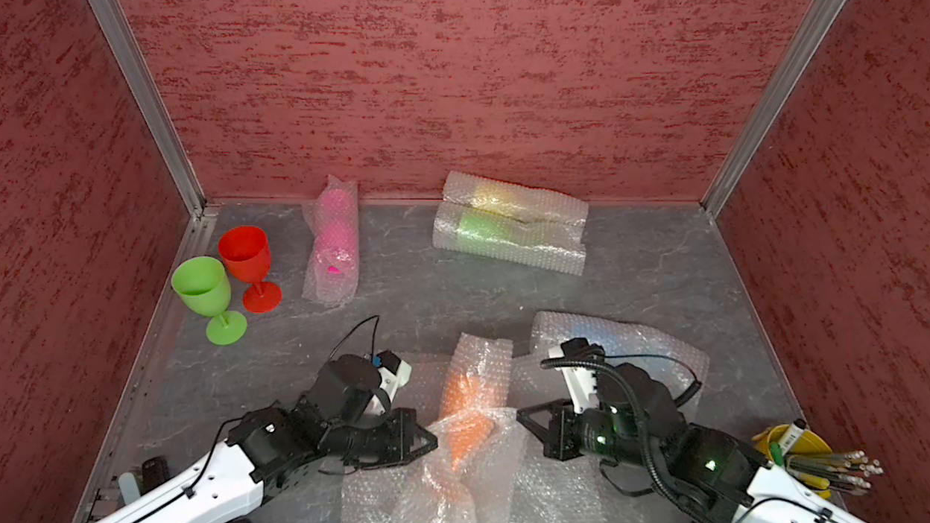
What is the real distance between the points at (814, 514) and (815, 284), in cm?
58.5
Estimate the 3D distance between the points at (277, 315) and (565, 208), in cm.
61.0
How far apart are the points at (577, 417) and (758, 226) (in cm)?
71.4
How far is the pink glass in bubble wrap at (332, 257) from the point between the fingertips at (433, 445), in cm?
42.9
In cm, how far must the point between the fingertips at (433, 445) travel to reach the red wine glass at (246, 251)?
47.4
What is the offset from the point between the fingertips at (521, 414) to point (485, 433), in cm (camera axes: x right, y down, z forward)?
-4.9, 3.0, 0.7
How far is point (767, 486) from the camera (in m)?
0.522
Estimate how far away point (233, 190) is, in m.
1.257
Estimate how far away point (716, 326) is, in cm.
103.9
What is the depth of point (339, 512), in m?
0.787
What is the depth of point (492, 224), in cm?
108.5
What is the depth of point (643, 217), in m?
1.219
